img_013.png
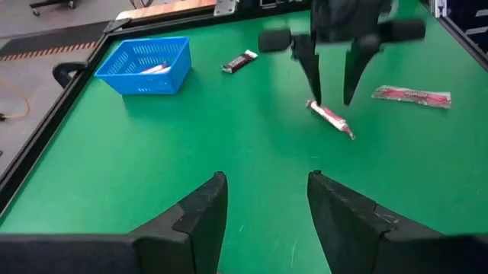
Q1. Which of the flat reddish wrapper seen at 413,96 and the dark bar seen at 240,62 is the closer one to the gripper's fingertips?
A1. flat reddish wrapper

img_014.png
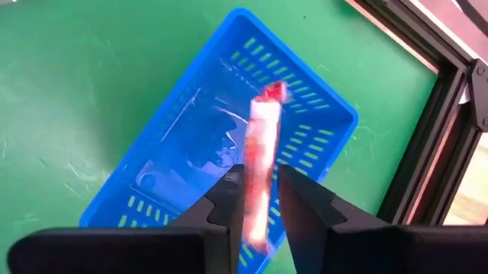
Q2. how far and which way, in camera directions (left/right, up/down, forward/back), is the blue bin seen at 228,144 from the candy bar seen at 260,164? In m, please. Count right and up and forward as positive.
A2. [-0.020, +0.004, +0.113]

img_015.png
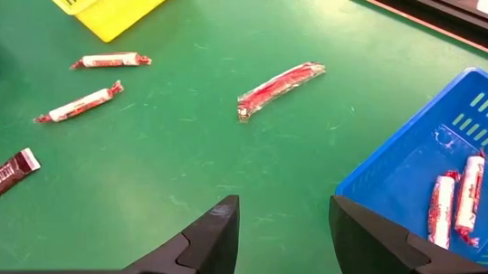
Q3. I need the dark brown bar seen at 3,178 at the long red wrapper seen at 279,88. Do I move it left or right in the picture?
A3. right

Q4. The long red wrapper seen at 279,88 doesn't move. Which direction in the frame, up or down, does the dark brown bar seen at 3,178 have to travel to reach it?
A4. up

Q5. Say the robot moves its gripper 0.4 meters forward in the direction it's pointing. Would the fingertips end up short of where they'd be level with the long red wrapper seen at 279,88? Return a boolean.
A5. false

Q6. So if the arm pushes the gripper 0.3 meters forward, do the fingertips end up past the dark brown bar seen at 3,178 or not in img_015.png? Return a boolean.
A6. true

